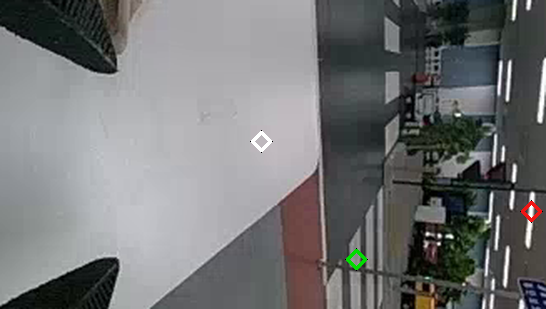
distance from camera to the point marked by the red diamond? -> About 7.71 m.
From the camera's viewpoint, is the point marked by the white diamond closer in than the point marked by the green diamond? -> Yes.
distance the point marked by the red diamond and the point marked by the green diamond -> About 5.35 m.
